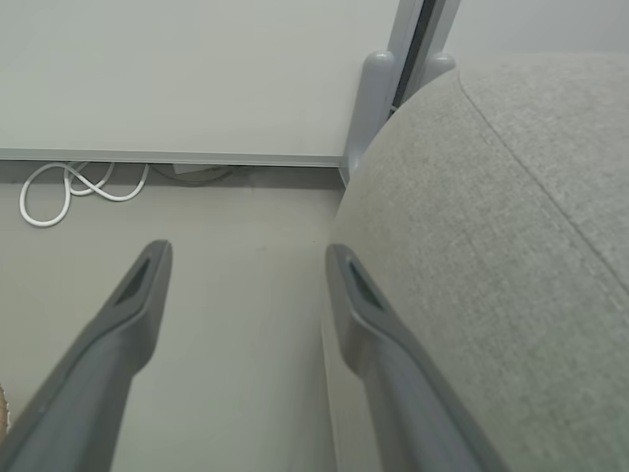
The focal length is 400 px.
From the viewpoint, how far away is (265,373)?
1.429ft

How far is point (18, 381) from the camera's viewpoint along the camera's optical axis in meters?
0.371

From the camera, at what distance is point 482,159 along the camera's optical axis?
0.185 metres

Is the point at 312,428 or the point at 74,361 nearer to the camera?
the point at 74,361

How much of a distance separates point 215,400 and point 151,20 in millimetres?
444

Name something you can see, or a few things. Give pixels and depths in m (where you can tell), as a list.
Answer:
- looped white cable (78, 189)
- wall (62, 45): 0.437 m
- seat (584, 269): 0.132 m

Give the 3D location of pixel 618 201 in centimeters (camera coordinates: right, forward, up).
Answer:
(10.0, 14.3, 1.1)

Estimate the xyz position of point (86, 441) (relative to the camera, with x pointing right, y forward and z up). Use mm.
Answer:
(-36, 57, -33)

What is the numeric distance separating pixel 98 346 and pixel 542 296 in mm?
131

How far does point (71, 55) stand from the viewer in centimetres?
44.7

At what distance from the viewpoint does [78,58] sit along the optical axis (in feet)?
1.480

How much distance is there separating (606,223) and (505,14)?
1.558 ft

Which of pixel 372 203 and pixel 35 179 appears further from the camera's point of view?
pixel 35 179

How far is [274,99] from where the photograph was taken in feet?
1.761

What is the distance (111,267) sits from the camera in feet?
1.631

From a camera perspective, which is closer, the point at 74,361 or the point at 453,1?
the point at 74,361

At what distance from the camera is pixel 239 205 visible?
2.049 feet

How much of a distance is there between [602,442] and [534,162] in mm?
103
